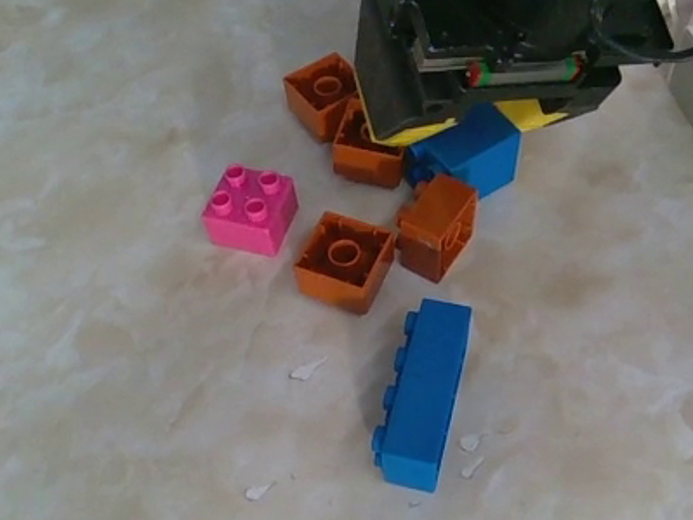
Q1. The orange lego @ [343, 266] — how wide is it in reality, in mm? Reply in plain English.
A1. A gripper closing on the orange lego @ [343, 266] needs an opening of about 35 mm.

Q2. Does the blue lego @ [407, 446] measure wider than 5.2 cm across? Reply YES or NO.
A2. NO

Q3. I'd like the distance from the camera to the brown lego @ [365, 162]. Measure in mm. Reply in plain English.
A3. From the lens, the brown lego @ [365, 162] is about 312 mm away.

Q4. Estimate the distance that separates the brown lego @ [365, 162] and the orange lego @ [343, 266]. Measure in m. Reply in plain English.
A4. From the brown lego @ [365, 162] to the orange lego @ [343, 266] it is 0.063 m.

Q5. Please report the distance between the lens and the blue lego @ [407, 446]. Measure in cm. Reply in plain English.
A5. The z-distance from the camera to the blue lego @ [407, 446] is 22.8 cm.

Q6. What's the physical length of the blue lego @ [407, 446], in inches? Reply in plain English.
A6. A ruler laid along the blue lego @ [407, 446] would read about 2.7 in.

